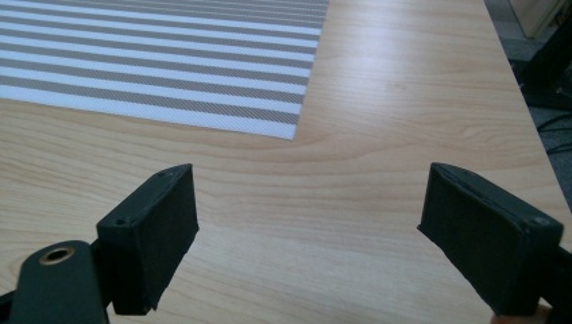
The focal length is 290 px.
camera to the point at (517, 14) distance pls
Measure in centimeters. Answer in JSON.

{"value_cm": 163.3}

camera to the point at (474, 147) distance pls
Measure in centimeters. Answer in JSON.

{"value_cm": 20.0}

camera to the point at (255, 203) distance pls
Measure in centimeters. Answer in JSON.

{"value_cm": 17.8}

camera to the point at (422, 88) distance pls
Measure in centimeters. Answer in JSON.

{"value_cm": 23.7}

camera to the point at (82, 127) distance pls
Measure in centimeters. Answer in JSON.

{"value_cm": 21.8}

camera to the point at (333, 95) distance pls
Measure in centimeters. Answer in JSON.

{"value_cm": 23.4}

